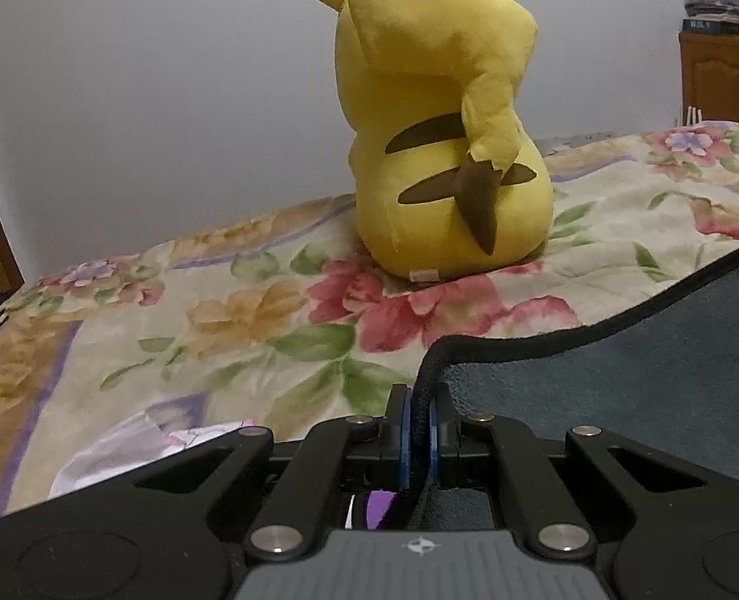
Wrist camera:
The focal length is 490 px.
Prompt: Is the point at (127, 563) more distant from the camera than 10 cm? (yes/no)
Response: no

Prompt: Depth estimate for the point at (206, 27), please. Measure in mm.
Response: Its depth is about 1202 mm.

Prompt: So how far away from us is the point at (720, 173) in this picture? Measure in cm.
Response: Roughly 65.7 cm.

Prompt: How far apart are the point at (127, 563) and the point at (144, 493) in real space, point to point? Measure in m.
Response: Looks like 0.019 m.

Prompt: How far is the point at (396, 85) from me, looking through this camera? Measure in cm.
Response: Roughly 46.3 cm from the viewpoint.

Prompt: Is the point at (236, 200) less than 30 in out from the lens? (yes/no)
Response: no

